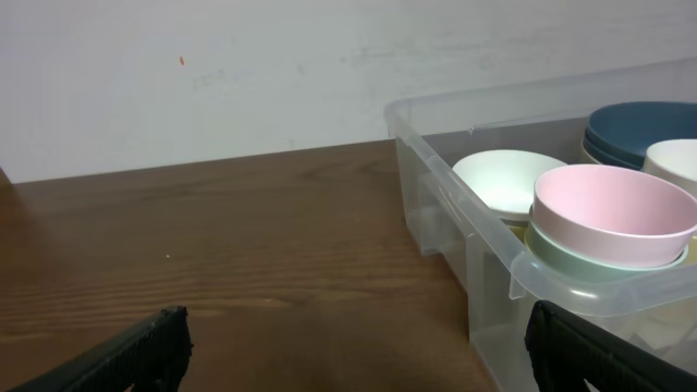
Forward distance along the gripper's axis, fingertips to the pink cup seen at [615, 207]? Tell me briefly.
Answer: Roughly 112 millimeters ahead of the tips.
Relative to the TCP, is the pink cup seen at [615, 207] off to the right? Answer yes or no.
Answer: yes
